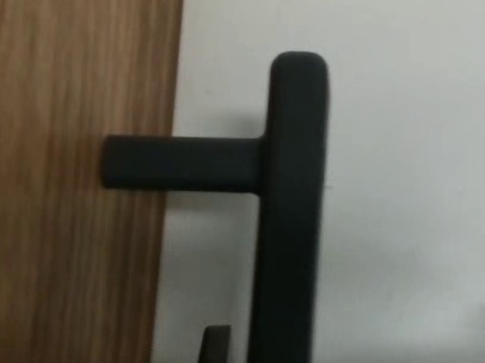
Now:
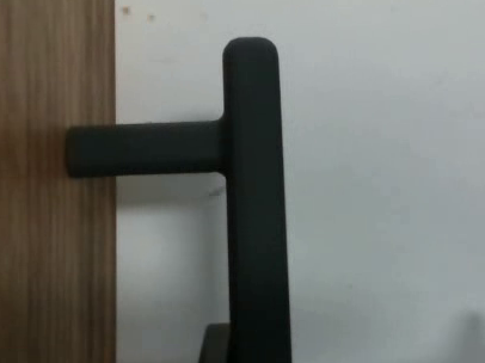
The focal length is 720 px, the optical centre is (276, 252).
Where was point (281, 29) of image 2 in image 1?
out of view
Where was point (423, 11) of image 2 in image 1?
out of view
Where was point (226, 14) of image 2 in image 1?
out of view
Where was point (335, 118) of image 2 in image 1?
out of view
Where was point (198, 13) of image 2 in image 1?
out of view
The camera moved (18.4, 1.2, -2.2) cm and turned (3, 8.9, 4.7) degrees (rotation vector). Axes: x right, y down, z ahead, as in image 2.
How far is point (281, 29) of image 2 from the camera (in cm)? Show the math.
Match in image 1: out of view, so can't triangulate
Depth ≈ 26.0 cm
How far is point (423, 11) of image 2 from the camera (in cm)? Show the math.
Match in image 1: out of view, so can't triangulate
Depth ≈ 26.0 cm
